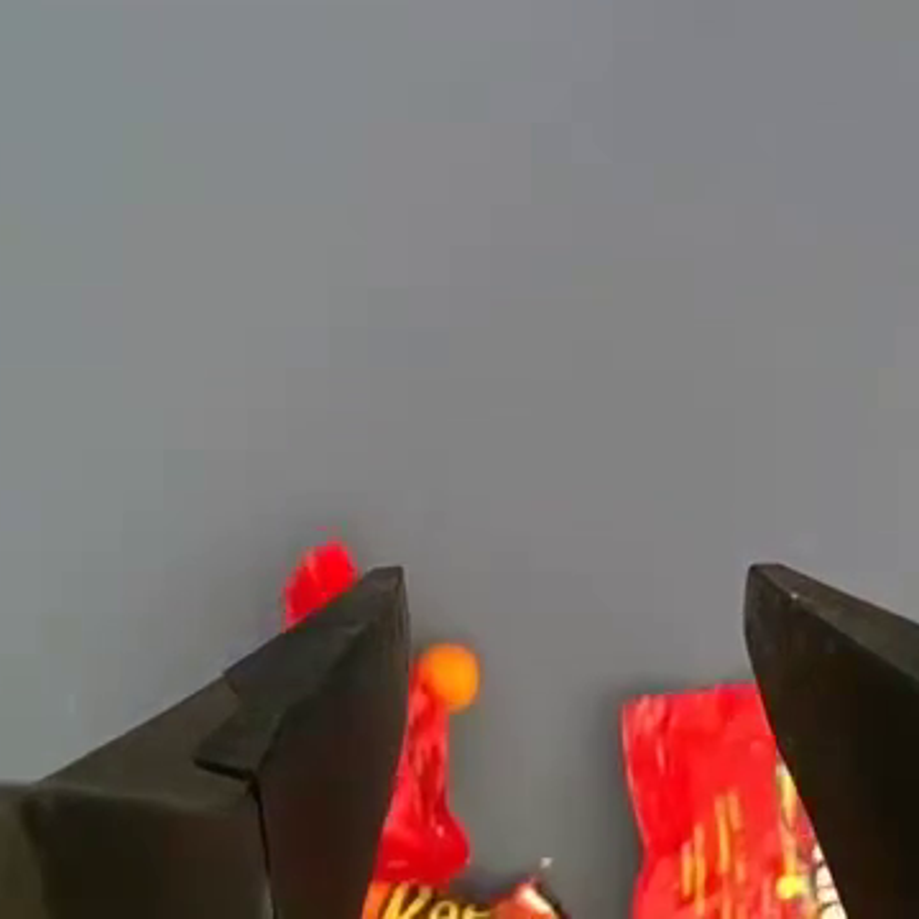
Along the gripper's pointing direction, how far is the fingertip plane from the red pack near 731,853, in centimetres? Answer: 5.3 cm.
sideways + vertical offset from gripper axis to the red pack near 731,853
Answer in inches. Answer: Right: 1.7 in, down: 3.7 in.
